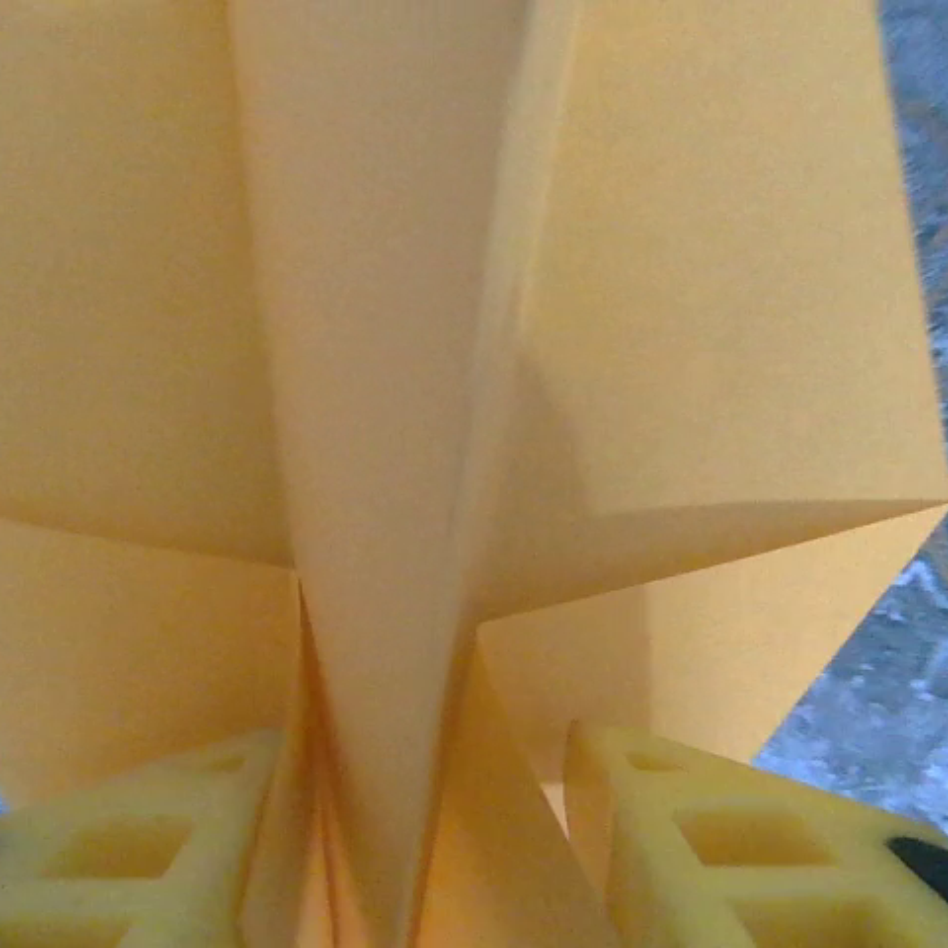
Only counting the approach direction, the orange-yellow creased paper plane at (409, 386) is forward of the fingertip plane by 0.013 metres.
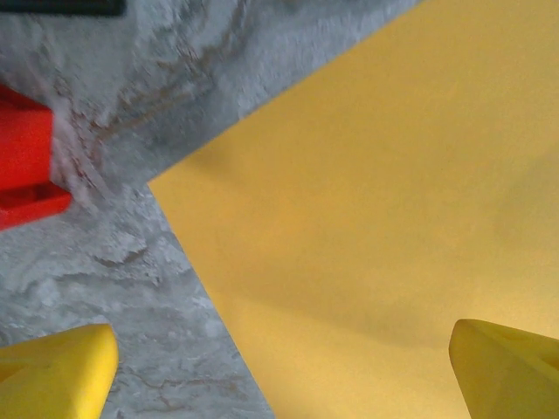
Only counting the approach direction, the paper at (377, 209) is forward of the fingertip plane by 0.037 metres.
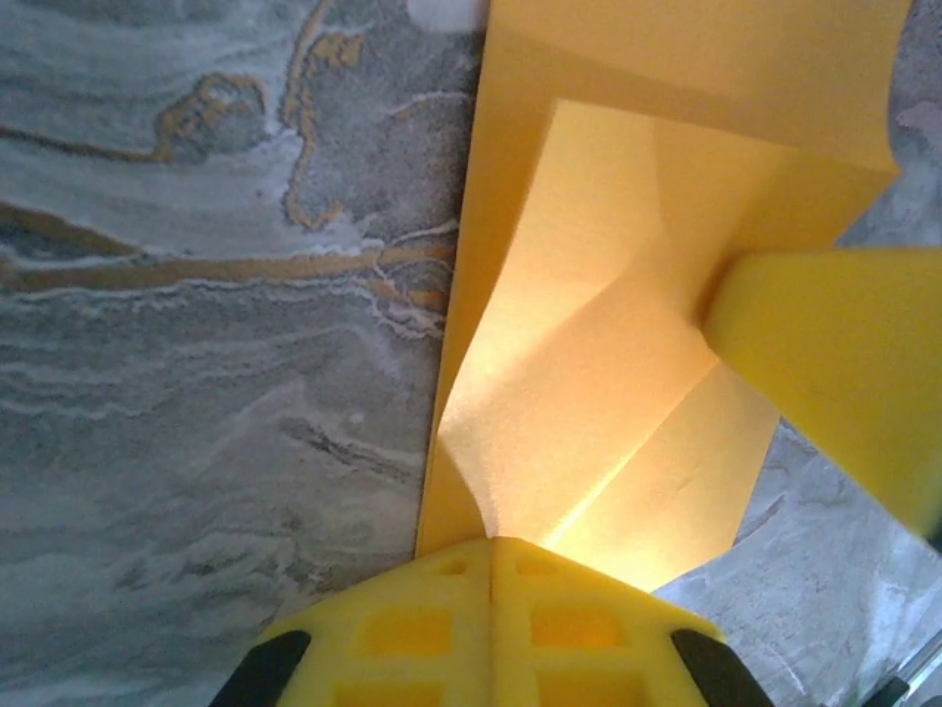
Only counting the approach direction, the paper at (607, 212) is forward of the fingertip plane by 0.009 metres.
